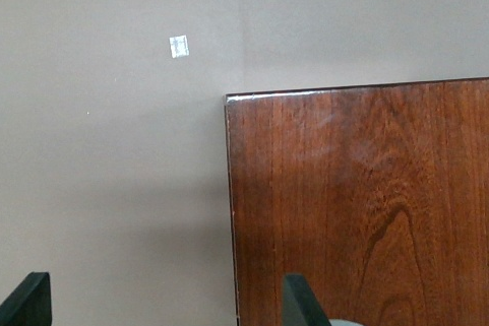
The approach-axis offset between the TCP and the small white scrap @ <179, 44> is 0.419 m.
